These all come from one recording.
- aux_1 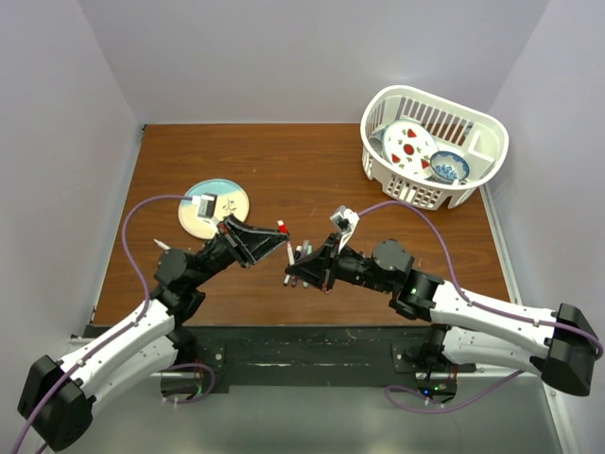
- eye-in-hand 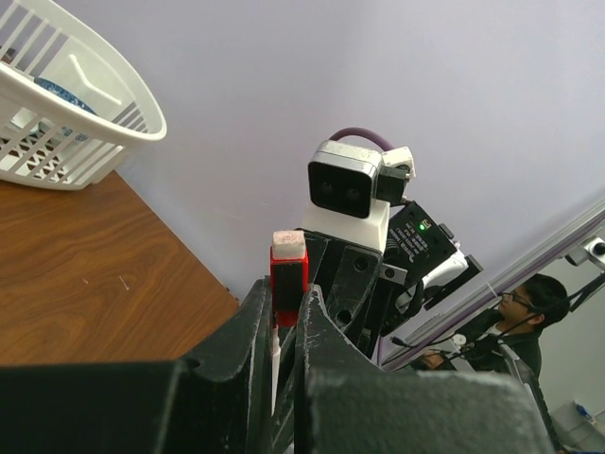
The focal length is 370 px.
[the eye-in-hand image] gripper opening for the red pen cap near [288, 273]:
14mm
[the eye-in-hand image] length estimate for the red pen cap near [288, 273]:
38mm
